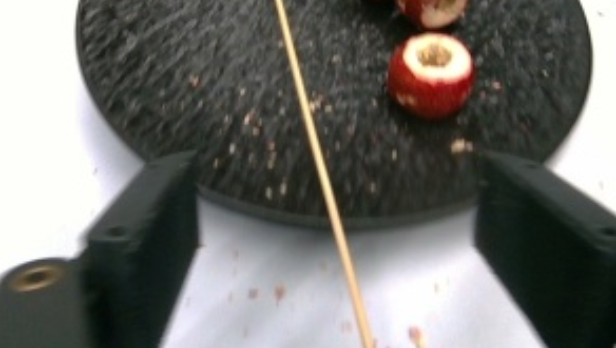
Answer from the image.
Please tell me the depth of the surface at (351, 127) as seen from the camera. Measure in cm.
Approximately 17.1 cm.

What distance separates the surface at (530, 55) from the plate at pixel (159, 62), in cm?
About 14.9 cm.

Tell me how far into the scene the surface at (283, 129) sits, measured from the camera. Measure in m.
The camera is 0.167 m from the surface at (283, 129).

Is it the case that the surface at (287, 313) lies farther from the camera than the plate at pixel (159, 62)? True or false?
false

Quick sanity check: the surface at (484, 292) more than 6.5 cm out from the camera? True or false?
true

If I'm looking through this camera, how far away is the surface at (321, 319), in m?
About 0.149 m from the camera.

